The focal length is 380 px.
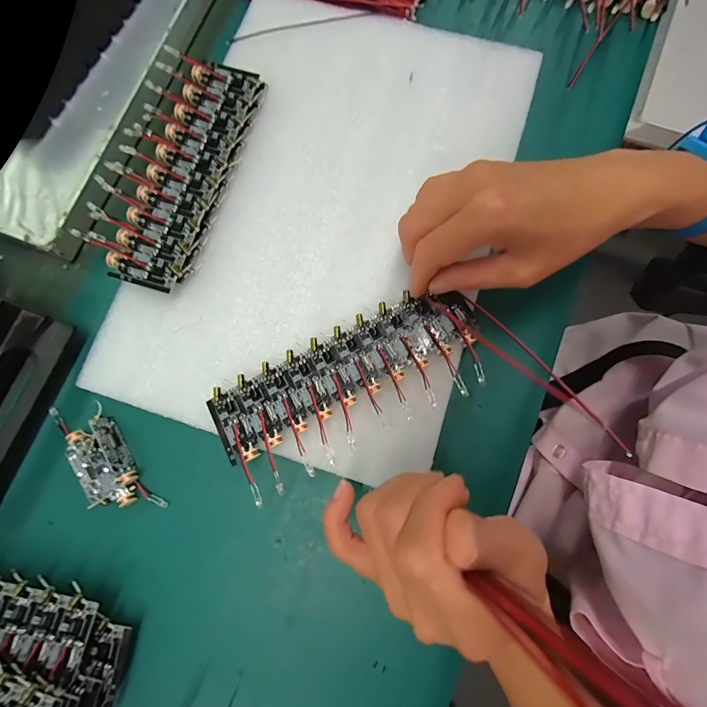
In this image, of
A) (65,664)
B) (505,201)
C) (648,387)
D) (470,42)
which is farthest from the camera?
(648,387)

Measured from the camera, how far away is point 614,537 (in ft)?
0.69

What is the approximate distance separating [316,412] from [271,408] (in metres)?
0.03

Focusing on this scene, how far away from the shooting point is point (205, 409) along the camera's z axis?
0.743 ft

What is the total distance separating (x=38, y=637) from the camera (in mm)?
196

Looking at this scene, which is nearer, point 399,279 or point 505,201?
point 505,201

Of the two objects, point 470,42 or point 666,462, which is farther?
point 470,42

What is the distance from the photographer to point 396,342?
0.23 m

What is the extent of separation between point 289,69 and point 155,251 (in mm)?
160

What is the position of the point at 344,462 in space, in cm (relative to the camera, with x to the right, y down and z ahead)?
(-0.5, 6.2, 21.9)

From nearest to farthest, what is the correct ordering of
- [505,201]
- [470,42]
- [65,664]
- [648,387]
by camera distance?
[505,201] < [65,664] < [470,42] < [648,387]

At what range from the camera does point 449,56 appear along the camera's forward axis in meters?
0.27

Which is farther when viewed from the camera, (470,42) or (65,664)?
(470,42)

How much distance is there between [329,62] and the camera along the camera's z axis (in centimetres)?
27.2

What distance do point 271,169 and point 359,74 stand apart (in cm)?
9.5

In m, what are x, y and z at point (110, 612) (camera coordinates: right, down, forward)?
(-0.131, 0.140, 0.206)

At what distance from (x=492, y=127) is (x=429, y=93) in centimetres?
5.0

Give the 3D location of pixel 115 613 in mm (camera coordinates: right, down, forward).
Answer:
(-129, 141, 207)

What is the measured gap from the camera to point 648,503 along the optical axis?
0.20 metres

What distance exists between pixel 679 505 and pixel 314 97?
0.33 meters

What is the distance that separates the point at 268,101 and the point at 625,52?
26.5 centimetres

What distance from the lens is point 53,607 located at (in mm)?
199

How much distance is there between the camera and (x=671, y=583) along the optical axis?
0.18 m
